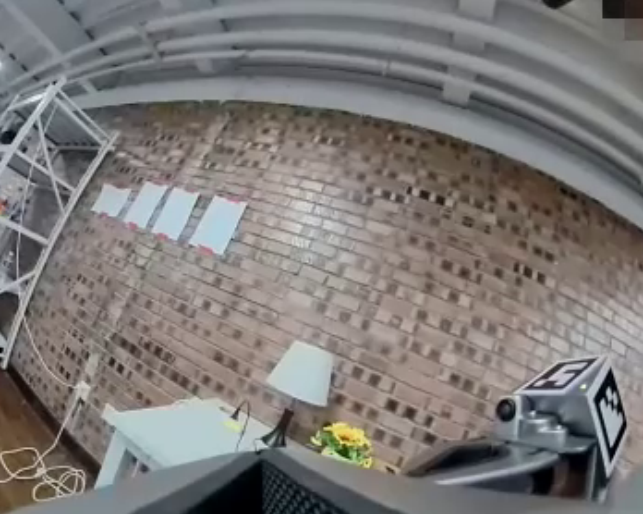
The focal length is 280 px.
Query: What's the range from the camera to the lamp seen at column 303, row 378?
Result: 79.1 cm
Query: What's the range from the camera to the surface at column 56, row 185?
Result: 137.3 cm
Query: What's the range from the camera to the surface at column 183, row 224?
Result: 135.3 cm
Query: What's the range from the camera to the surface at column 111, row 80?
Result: 219.4 cm
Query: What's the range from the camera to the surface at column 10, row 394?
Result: 89.0 cm
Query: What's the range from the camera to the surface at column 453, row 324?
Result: 107.5 cm
